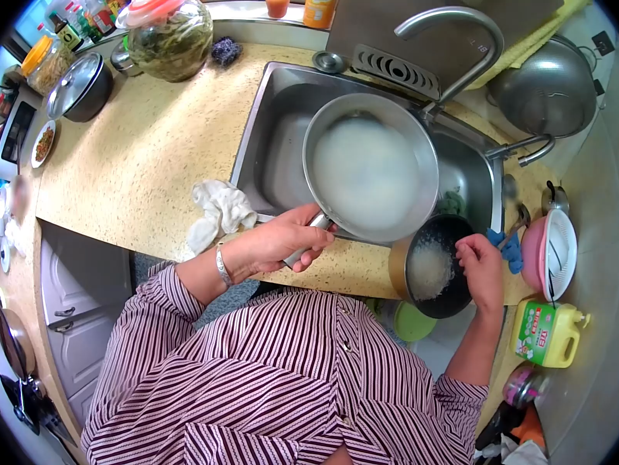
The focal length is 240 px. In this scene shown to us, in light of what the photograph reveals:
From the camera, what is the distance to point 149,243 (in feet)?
1.43

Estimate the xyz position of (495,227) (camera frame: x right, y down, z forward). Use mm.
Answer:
(557, -17, 555)

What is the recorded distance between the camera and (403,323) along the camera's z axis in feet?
3.09

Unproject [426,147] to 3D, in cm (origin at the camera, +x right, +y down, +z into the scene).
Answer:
(21.1, -15.4, 37.4)

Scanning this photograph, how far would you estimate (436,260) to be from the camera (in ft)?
1.54

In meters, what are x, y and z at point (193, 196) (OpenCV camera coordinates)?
(-0.232, -0.072, 0.435)

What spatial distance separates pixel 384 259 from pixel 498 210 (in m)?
0.43

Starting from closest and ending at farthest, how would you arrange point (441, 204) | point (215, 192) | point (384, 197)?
point (384, 197) → point (215, 192) → point (441, 204)

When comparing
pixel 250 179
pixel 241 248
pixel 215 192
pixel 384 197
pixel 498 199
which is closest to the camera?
pixel 241 248

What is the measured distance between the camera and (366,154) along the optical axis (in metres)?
0.38

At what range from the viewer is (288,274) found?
0.47m

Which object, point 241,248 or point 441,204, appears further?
point 441,204

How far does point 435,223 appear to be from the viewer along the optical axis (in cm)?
48.7

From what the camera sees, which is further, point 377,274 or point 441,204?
point 441,204

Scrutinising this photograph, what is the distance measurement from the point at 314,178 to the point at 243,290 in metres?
0.99

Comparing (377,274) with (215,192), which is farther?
(377,274)

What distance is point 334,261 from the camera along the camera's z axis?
1.578 ft

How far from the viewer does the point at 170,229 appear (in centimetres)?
44.6

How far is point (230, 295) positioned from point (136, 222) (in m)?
0.85

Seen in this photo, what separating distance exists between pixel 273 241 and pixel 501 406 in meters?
1.12

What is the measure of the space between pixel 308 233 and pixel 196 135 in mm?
365

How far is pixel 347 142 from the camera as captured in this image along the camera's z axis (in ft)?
1.25

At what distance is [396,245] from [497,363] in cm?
67.6
